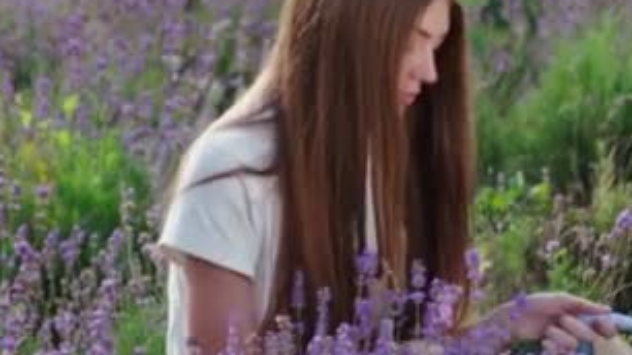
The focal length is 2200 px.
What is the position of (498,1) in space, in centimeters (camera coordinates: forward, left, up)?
(691, -57, 55)

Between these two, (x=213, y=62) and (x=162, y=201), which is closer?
(x=162, y=201)

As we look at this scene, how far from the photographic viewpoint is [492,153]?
5.87m

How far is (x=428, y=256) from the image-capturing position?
164 inches

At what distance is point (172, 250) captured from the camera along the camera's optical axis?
3.76m

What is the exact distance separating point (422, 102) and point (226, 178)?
515mm

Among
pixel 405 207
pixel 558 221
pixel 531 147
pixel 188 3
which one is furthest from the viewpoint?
pixel 188 3

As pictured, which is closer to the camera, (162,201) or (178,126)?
(162,201)

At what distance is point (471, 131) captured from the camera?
4111 mm

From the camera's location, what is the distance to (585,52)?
6000mm

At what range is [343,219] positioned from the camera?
3.85 metres

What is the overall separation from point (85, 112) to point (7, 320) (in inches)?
76.3

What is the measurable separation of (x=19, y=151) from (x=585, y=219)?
1.42m

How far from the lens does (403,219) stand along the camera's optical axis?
4.07 m

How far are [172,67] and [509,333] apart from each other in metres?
2.63

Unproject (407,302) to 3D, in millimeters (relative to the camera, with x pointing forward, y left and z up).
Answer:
(4062, -170, -231)

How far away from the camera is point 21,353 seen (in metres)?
4.15

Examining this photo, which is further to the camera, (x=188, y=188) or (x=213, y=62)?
(x=213, y=62)

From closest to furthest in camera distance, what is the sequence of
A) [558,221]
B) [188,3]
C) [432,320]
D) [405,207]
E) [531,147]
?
[432,320], [405,207], [558,221], [531,147], [188,3]

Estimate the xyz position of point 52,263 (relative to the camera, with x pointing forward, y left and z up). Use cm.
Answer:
(476, 57, -18)

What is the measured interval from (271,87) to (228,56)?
297cm

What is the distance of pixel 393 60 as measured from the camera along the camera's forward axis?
3.79 metres

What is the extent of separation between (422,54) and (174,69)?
2092 millimetres
